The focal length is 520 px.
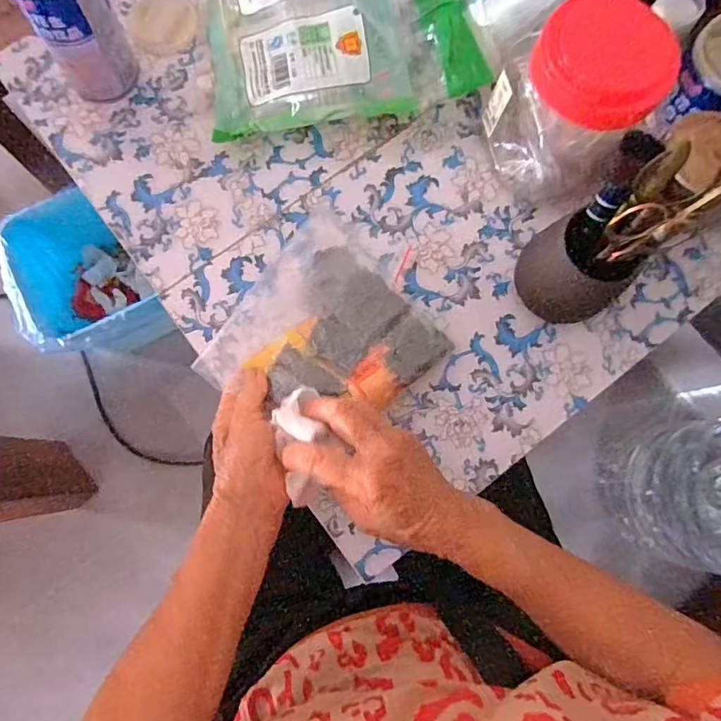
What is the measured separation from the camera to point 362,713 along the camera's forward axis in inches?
11.45

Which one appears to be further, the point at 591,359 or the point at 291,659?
the point at 591,359

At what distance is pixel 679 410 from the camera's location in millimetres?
1034

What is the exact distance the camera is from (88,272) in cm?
88.2

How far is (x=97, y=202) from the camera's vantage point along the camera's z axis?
0.456m

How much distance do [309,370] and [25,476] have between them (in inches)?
26.35

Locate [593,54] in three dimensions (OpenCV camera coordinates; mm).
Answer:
(154, -203, 358)

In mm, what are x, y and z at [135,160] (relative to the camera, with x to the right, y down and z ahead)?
(-208, -185, 470)

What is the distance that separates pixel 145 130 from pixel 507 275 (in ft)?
1.175

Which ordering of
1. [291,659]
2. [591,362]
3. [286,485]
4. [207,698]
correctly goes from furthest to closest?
1. [591,362]
2. [291,659]
3. [286,485]
4. [207,698]

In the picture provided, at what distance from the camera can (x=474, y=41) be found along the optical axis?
0.451 meters

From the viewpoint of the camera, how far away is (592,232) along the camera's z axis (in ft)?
1.271

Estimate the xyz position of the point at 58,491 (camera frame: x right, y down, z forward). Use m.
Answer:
(-0.527, 0.228, 0.875)

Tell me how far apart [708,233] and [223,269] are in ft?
1.435

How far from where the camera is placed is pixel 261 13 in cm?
46.0

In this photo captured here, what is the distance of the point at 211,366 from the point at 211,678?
23.0 cm

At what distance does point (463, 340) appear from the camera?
454 mm

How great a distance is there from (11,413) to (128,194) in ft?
2.652

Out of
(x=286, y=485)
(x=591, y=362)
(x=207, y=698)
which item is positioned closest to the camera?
(x=207, y=698)

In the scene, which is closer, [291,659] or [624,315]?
[291,659]

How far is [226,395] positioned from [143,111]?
0.948 ft

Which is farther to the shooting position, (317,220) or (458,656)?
(317,220)

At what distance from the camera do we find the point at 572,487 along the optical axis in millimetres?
1017
